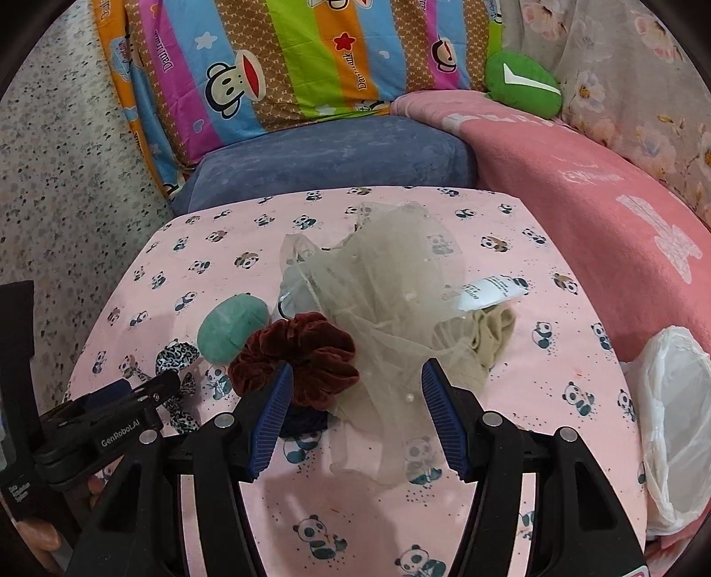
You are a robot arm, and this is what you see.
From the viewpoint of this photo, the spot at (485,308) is 7.7 inches away.
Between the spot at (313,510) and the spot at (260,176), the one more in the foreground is the spot at (313,510).
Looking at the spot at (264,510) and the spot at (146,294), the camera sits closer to the spot at (264,510).
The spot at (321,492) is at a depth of 6.0 inches.
